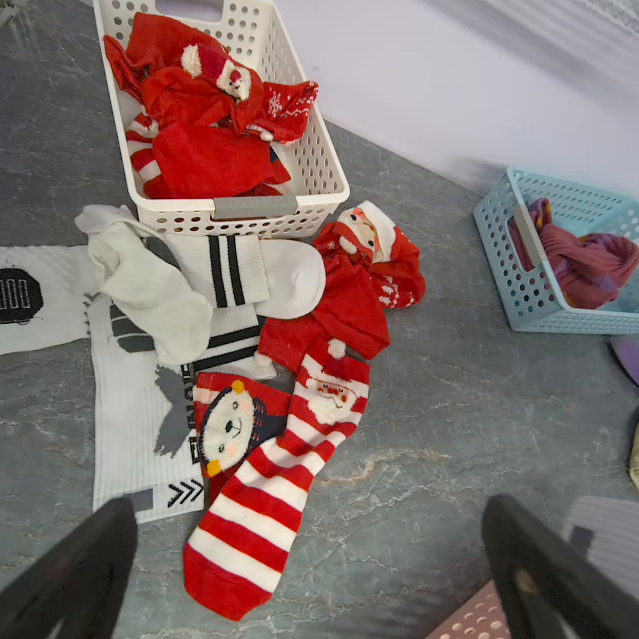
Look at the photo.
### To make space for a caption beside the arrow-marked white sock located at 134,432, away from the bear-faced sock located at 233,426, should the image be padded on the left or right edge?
left

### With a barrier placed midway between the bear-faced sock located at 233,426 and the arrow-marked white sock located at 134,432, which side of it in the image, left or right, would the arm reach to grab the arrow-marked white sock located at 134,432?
left

